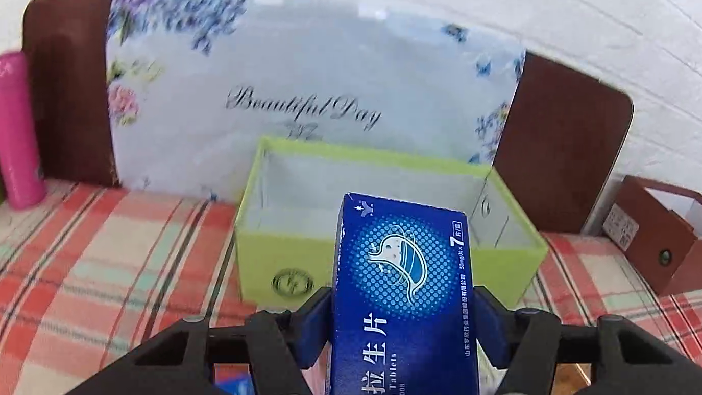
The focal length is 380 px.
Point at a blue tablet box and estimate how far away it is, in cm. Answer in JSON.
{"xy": [406, 296], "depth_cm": 13.0}
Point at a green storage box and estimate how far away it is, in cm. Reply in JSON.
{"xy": [293, 256], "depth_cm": 29.1}
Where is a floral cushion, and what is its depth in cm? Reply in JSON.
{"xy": [306, 96], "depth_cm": 39.4}
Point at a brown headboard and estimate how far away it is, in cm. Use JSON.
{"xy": [561, 142], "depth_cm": 48.7}
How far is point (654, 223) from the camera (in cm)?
48.7
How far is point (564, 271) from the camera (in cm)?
47.1
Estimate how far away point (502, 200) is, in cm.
43.0
